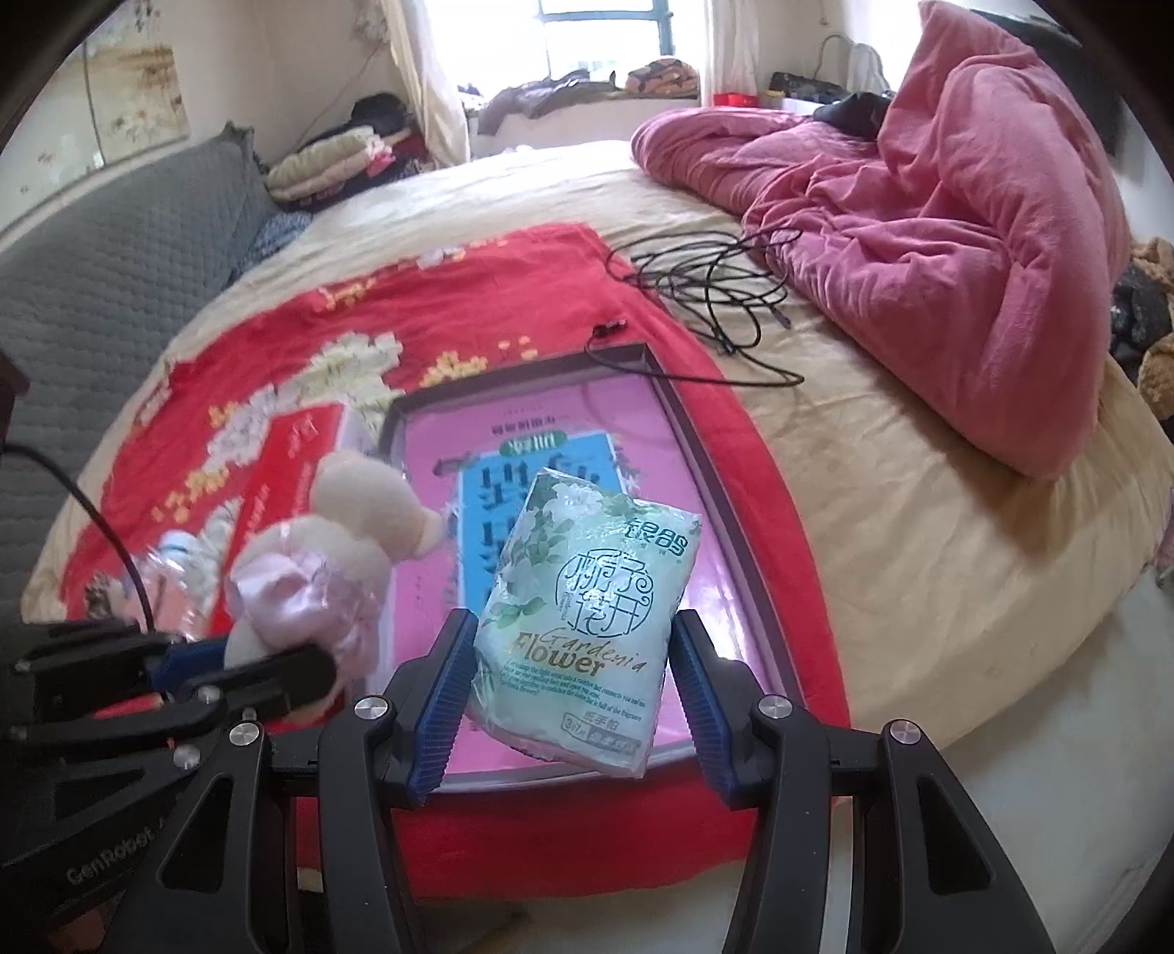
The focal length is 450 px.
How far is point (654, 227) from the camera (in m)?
0.647
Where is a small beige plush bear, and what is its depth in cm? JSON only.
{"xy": [312, 577], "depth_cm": 12.2}
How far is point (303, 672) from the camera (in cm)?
11.4
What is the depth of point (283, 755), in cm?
6.3
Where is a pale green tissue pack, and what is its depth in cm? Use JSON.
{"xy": [593, 571], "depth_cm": 11.4}
